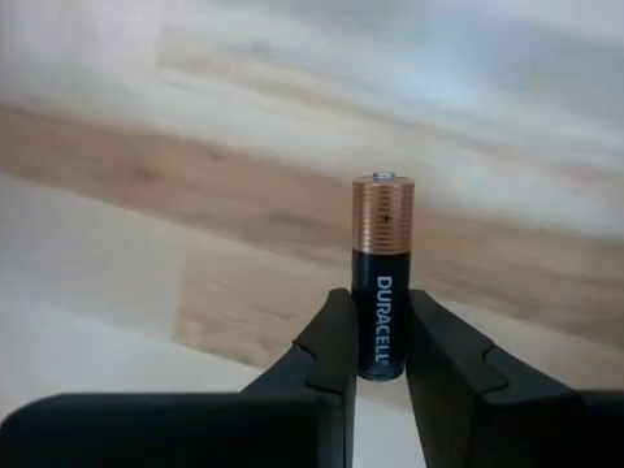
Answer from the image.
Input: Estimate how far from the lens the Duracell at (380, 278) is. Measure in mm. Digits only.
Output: 91
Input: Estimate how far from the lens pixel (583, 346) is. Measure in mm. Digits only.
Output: 131
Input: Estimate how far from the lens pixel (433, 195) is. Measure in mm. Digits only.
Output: 131
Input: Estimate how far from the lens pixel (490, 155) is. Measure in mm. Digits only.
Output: 125
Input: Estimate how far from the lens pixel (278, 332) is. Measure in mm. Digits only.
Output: 152
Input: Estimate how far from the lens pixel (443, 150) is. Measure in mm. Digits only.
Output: 127
